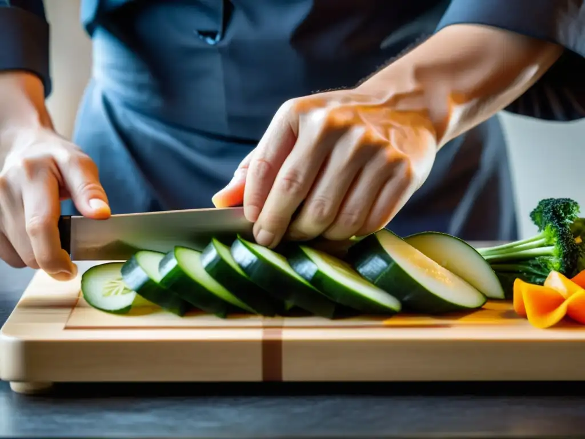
Input: Give the true size of the cutting board foot along its longest axis. Report lengths in metres. Tell me briefly.
Output: Probably 0.023 meters.
Input: Taking depth into account, what's the distance between the kitchen knife located at (149,232) and the sliced orange carrot located at (543,306)? Report lengths in metres. Tell me briefly.
Output: The distance is about 0.252 meters.
Input: Test: the sliced orange carrot located at (543,306) width greater than 0.053 meters? True or false?
Output: False.
Input: I'd like the real length of the cucumber slice located at (413,275), please. Report lengths in metres. Tell me briefly.
Output: Somewhere around 0.083 meters.
